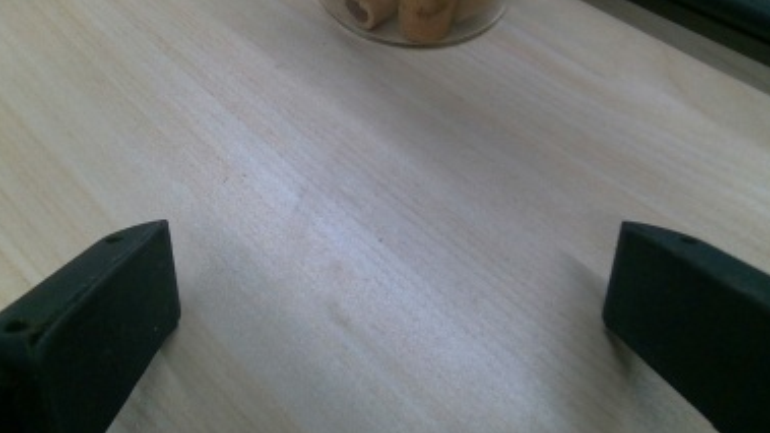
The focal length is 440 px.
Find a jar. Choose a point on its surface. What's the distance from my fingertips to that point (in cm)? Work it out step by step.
Where the fingertips would meet: at (385, 234), depth ≈ 11.2 cm
Jar: at (407, 5), depth ≈ 12.1 cm
Ahead = object depth - fingertip depth = 12.1 - 11.2 = 0.9 cm
Right of the fingertips ≈ 0.7 cm
Down from the fingertips ≈ -6.3 cm
Total distance = √(ahead² + right² + down²) = √(0.9² + 0.7² + (-6.3)²) = 6.4 cm
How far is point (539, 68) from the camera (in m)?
0.129
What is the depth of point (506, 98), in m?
0.124
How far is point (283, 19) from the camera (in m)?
0.139
